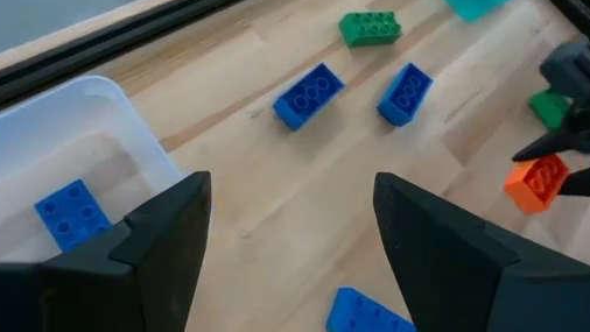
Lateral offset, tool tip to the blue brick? left by 139 mm
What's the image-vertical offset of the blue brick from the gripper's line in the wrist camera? down by 85 mm
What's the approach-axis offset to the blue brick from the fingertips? 118 mm
